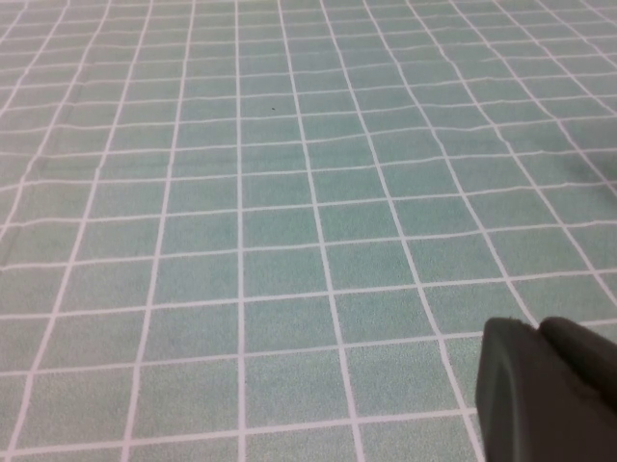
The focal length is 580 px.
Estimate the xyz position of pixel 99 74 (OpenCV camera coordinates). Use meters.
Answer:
(-0.192, -0.154, 0.549)

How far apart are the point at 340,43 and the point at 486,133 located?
0.212 meters

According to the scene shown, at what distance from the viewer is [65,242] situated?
36.2 cm

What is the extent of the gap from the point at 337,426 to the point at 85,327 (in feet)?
0.472

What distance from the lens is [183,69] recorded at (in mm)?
555

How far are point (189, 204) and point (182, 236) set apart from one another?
1.30 inches

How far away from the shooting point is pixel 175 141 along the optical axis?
453mm

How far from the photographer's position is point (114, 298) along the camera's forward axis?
12.79 inches

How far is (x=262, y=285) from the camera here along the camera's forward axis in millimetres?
331

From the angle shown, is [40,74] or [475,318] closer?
[475,318]

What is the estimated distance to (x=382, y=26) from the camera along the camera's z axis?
0.623 m

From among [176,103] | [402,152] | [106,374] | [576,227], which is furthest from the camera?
[176,103]

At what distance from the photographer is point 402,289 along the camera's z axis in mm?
326

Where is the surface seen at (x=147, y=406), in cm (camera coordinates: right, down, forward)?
(-7.3, 7.8, 27.3)

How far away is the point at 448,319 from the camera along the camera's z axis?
309mm

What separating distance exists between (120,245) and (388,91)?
27.2 centimetres

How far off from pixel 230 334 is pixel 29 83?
0.371 metres

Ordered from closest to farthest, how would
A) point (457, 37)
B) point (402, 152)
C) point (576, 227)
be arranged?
point (576, 227) < point (402, 152) < point (457, 37)

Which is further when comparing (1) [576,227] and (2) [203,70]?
(2) [203,70]

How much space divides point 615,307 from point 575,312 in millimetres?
22

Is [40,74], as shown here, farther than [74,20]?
No

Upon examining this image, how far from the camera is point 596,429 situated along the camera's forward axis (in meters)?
0.074

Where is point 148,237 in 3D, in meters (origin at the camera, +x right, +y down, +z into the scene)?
(-0.098, -0.001, 0.364)
